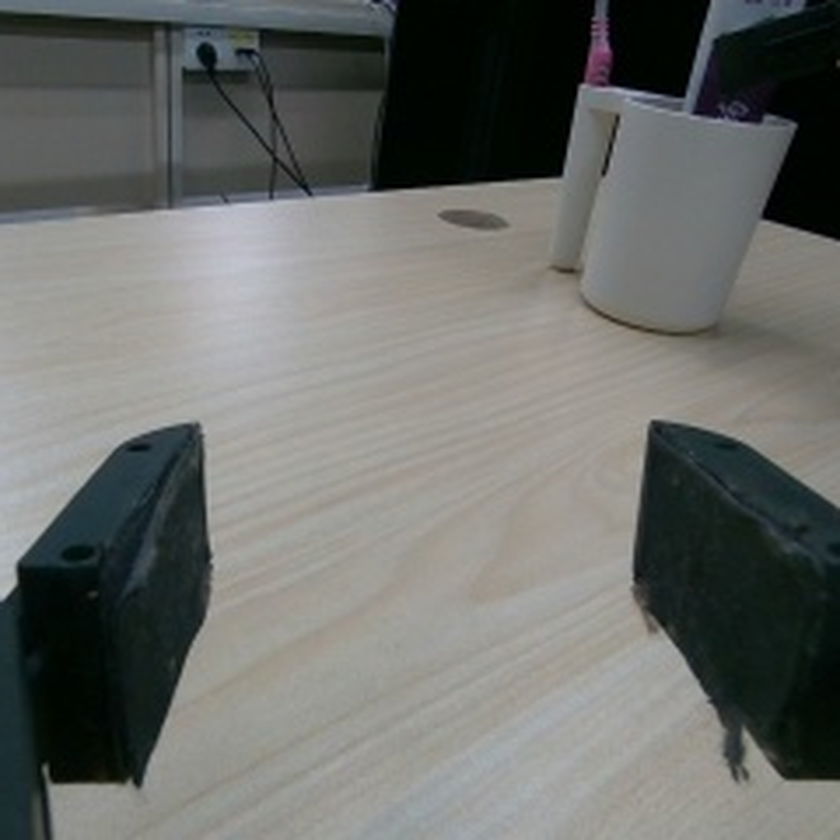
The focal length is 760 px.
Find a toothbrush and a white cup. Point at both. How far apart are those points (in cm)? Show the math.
Toothbrush: pixel (596, 61), depth ≈ 38.6 cm
White cup: pixel (666, 218), depth ≈ 33.5 cm
Offset across the image ≈ 9.5 cm
Depth offset = 38.6 − 33.5 = 5.1 cm
Straight-line distance = √(offset across the image² + depth offset²) = √(9.5² + 5.1²) = 10.8 cm
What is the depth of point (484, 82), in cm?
135.9
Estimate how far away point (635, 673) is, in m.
0.175
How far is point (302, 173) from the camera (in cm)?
175.3
